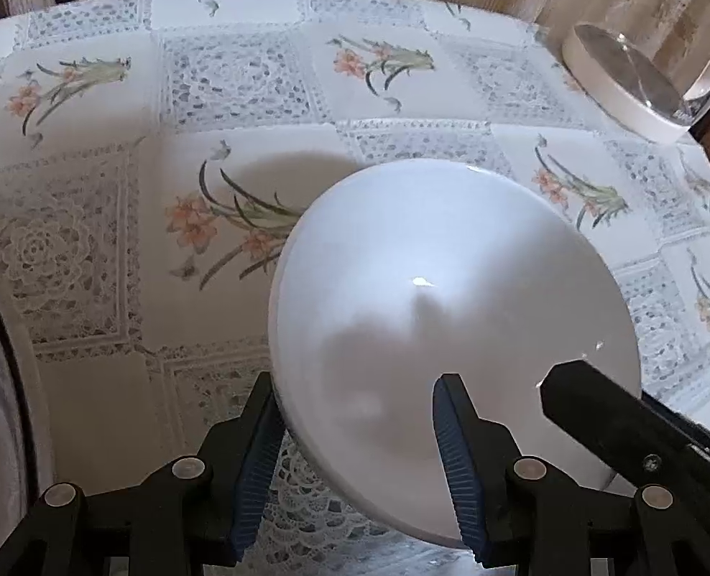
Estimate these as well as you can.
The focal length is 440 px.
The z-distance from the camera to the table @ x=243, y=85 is 22.2 centimetres.
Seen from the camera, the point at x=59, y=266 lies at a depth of 15.4 centimetres.
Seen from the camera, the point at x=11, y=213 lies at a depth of 15.6 centimetres.
